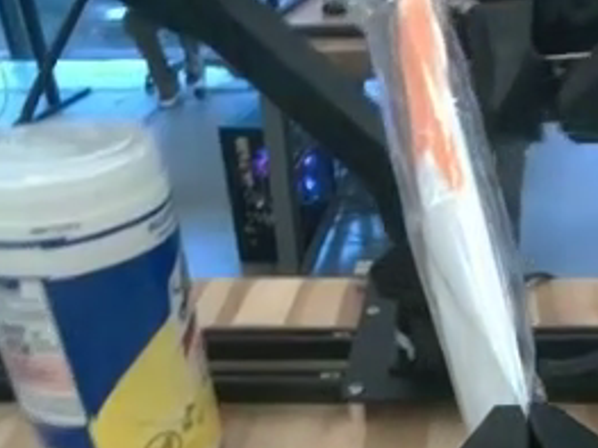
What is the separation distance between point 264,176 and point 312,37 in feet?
2.416

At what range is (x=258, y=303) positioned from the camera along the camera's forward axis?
68.0 centimetres

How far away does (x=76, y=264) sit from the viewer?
1.300 feet

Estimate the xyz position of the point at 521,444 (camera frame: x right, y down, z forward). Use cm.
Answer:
(2.6, 2.6, 8.3)

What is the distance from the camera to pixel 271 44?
0.493m

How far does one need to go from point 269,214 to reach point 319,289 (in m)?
1.904

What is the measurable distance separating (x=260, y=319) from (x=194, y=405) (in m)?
0.193

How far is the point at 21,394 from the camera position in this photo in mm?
447

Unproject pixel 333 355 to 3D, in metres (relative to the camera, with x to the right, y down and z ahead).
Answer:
(0.027, 0.101, 0.568)

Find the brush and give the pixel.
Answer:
(437, 128)

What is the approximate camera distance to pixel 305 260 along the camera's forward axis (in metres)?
2.236

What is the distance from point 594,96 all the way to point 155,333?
0.275 m

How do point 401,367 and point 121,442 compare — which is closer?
point 121,442

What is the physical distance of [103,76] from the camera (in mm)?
4814

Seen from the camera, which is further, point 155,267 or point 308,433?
point 308,433

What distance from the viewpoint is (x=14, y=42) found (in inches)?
192.57

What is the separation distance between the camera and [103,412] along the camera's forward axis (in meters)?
0.432

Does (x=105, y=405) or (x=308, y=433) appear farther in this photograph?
(x=308, y=433)
